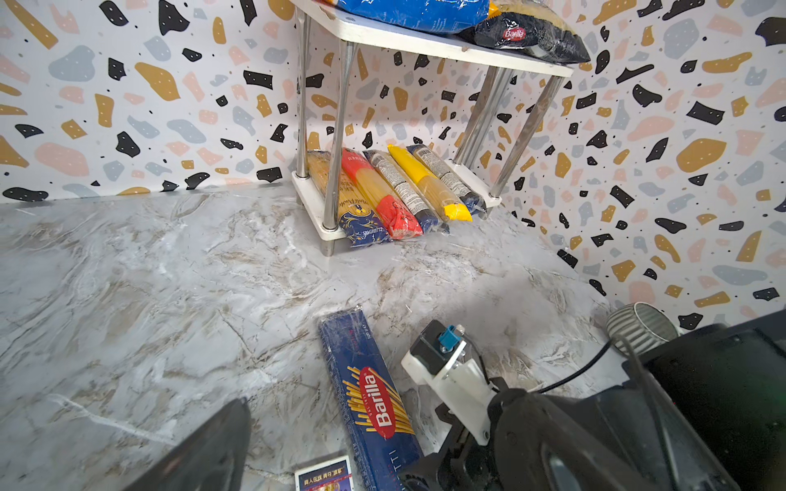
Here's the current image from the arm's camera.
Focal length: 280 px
**Question:** What translation of the gripper, in its own frame, lands the fingertips on the Barilla box located at 386,445?
(A) 0.0 cm to the right, 23.7 cm down, 13.5 cm forward (B) 0.0 cm to the right, 23.7 cm up, 13.5 cm forward
**Answer:** (A)

